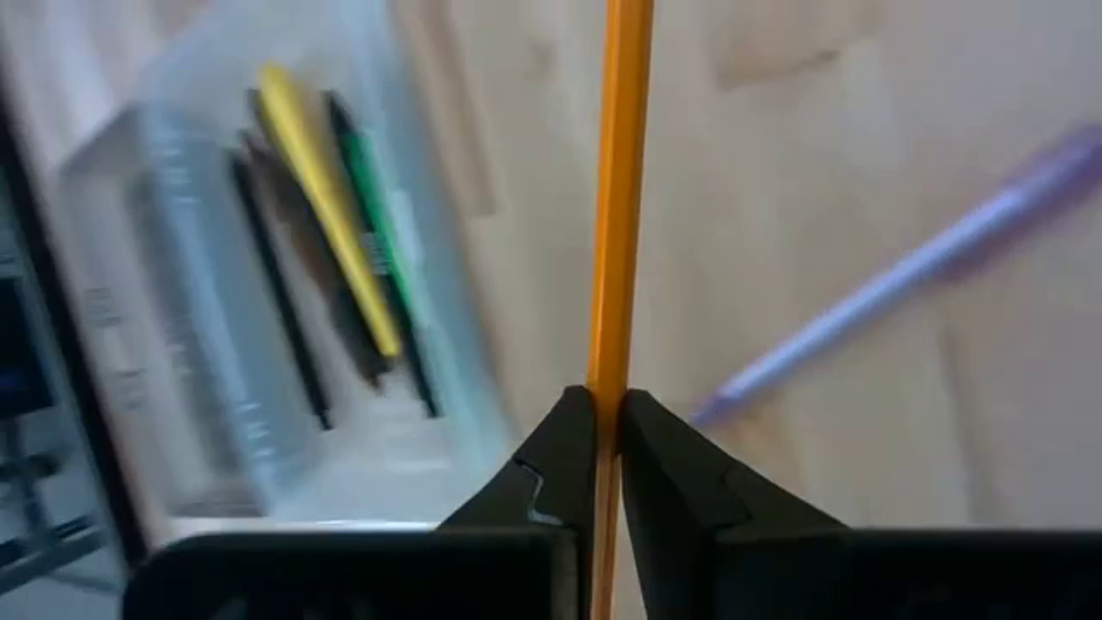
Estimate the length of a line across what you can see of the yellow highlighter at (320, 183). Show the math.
Actual span ≈ 13.6 cm
Edge pixels: (263, 65), (400, 349)
Apparent span = sqrt((400 - 263)^2 + (349 - 65)^2) = 315 px
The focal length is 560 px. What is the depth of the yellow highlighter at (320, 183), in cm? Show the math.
Depth = focal length * actual span / apparent span = 560 * 13.6 / 315 = 24.2 cm
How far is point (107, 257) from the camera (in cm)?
34.1
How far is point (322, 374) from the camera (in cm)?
28.3
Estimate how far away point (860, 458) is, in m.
0.185
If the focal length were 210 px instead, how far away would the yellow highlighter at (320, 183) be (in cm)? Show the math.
Depth = focal length * actual span / apparent span = 210 * 13.6 / 315 = 9.1 cm
